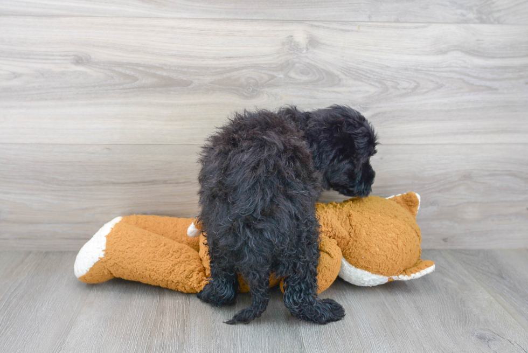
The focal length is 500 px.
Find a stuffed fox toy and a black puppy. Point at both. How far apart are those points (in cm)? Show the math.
Stuffed fox toy: pixel (184, 246), depth ~ 82.2 cm
Black puppy: pixel (277, 201), depth ~ 66.6 cm
Offset in the image plane ~ 16.9 cm
Depth offset = 82.2 - 66.6 = 15.6 cm
Total distance = sqrt(offset in the image plane**2 + depth offset**2) = sqrt(16.9**2 + 15.6**2) = 23.0 cm
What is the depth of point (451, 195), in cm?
94.9
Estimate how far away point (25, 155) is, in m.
0.888
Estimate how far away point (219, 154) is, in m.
0.683
